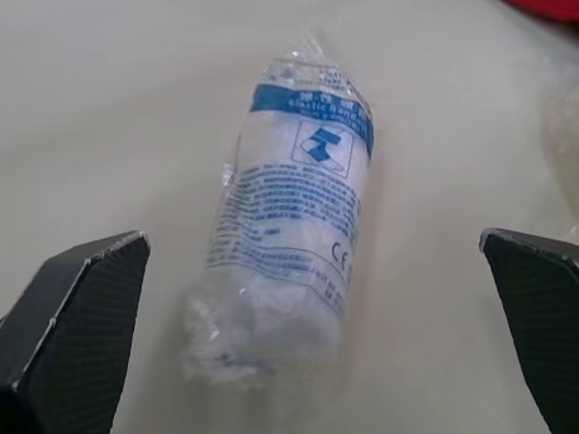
measured depth of the point at (366, 411):
10.5cm
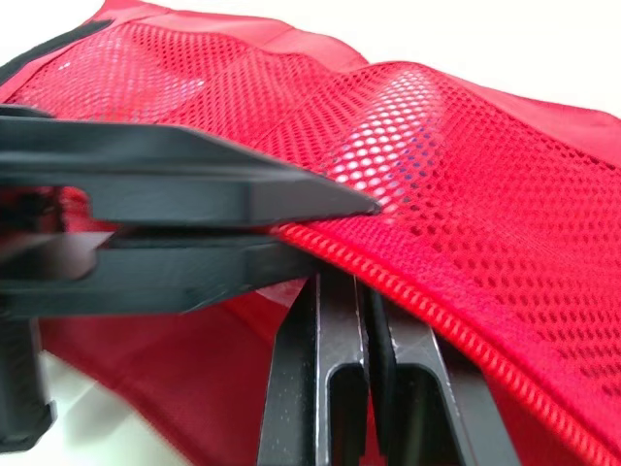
measured depth of the point at (301, 143):
10.1cm
